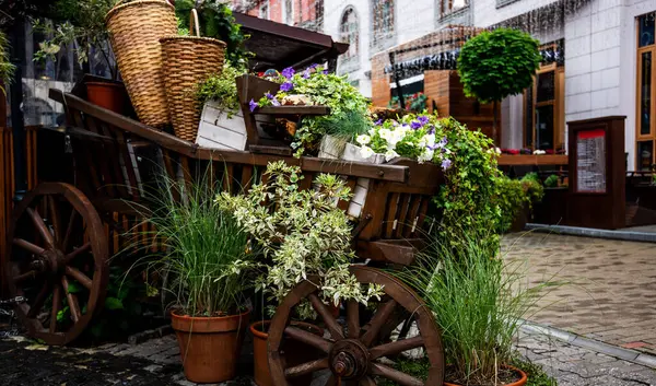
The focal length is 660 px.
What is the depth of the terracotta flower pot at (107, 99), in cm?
459.0
